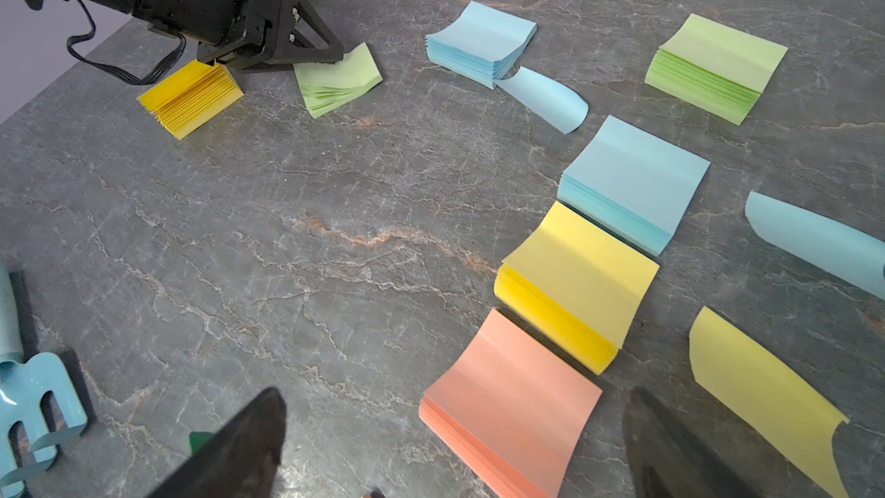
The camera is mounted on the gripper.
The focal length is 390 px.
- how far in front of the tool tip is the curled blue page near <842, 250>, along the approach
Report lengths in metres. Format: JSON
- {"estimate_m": 0.137}
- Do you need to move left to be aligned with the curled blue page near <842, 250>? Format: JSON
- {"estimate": false}
